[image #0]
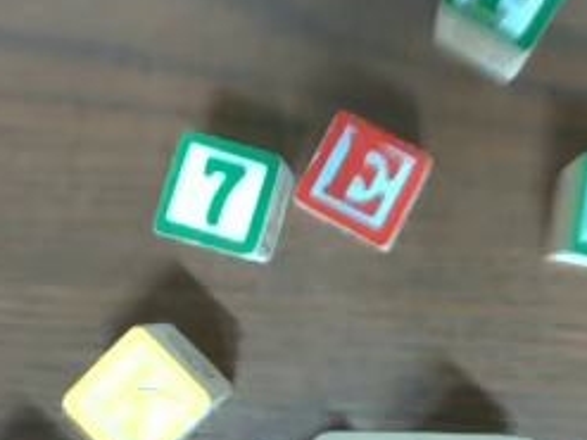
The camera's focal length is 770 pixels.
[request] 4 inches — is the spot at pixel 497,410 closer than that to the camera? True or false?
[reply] False.
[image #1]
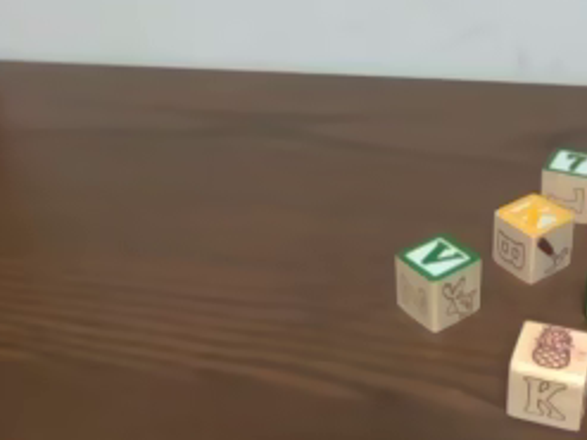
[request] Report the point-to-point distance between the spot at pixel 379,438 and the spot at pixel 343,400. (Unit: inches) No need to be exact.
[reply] 1 inch.
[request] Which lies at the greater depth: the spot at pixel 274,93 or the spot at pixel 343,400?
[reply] The spot at pixel 274,93.
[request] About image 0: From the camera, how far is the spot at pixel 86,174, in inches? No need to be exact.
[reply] 10 inches.
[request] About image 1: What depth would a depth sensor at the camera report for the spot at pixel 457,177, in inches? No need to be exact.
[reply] 19 inches.
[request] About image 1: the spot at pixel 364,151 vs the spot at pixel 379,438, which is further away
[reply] The spot at pixel 364,151.
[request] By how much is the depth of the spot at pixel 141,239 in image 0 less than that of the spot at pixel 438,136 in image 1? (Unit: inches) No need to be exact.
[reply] 11 inches.
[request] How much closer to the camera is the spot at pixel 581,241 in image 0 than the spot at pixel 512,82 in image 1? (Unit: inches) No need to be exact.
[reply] 15 inches.
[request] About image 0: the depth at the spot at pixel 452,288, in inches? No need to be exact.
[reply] 9 inches.
